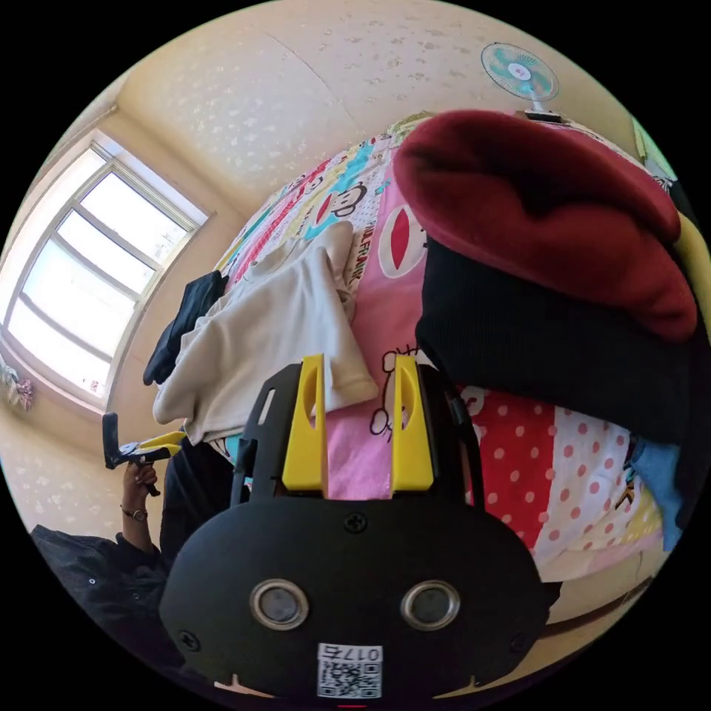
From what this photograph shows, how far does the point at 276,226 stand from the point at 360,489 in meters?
0.888

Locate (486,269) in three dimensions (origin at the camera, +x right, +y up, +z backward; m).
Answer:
(0.083, 0.058, -0.107)

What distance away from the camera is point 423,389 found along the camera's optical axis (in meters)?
0.091

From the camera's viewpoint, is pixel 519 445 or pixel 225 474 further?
pixel 225 474

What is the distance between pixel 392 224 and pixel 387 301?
7.18 inches

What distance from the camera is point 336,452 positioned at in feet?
0.590

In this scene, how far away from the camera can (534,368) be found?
0.087 m

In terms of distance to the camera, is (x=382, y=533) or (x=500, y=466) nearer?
(x=382, y=533)

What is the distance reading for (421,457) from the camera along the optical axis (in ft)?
0.215

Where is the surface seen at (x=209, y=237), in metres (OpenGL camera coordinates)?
(-1.225, 1.041, -1.303)

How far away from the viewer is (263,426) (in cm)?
7.6

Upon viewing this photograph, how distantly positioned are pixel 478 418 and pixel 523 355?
0.063 m

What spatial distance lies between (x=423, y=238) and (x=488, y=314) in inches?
8.52

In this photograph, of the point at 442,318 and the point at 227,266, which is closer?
the point at 442,318

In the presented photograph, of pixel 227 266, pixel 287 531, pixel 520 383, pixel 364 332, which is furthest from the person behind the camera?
pixel 227 266

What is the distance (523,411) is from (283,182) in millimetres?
1937

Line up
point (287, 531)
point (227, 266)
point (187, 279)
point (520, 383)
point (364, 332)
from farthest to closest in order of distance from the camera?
1. point (187, 279)
2. point (227, 266)
3. point (364, 332)
4. point (520, 383)
5. point (287, 531)

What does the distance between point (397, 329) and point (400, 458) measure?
0.530 feet

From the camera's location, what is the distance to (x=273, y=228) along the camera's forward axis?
694 mm

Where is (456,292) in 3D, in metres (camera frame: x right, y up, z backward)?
(0.065, 0.044, -0.119)

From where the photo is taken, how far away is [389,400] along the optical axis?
177 mm

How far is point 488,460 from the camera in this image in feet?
0.389

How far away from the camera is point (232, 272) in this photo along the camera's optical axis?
75.9 centimetres
